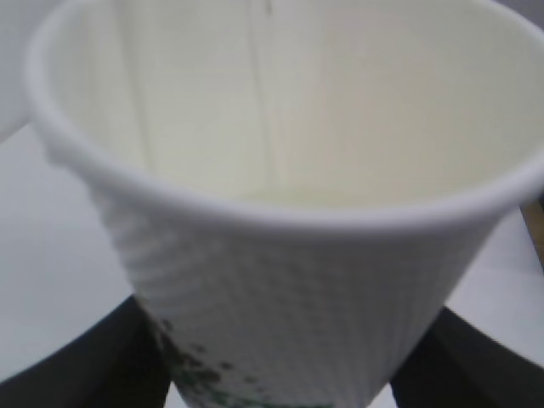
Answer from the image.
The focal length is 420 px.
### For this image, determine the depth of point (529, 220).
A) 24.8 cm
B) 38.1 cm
B)

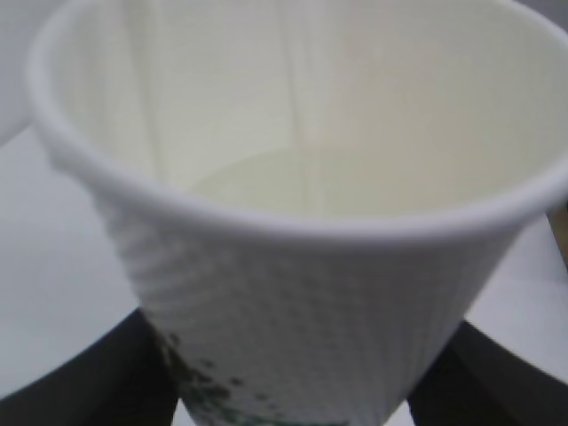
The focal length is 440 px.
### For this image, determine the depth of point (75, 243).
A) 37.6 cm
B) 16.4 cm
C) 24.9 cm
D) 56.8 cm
A)

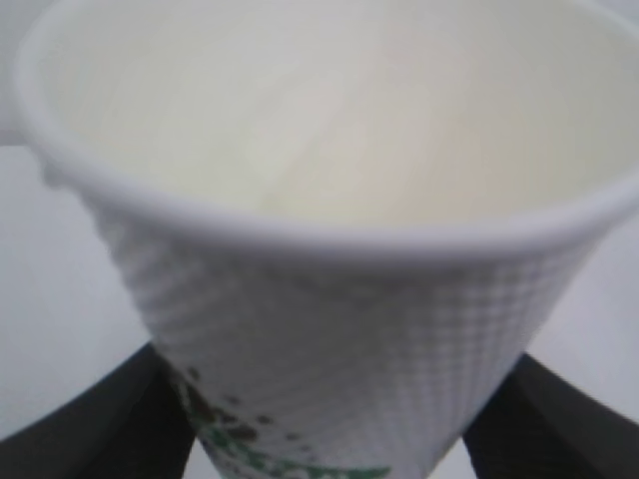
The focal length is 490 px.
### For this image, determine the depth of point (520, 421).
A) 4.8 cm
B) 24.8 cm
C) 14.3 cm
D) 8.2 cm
D)

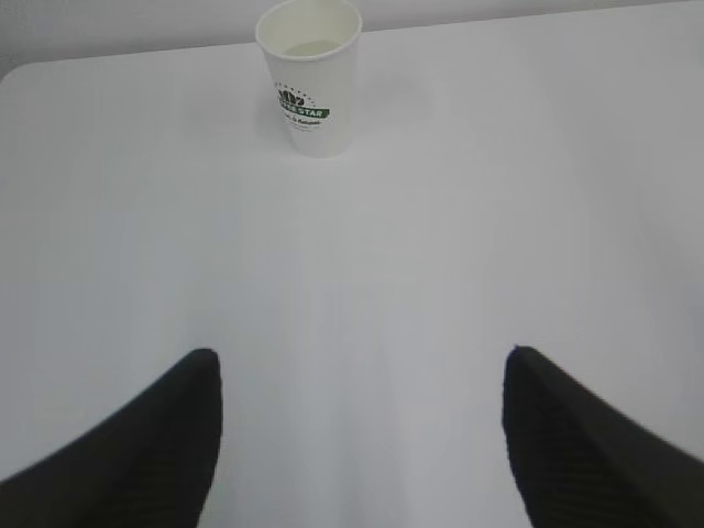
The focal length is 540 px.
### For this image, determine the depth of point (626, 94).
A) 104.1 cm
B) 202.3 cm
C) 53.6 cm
C)

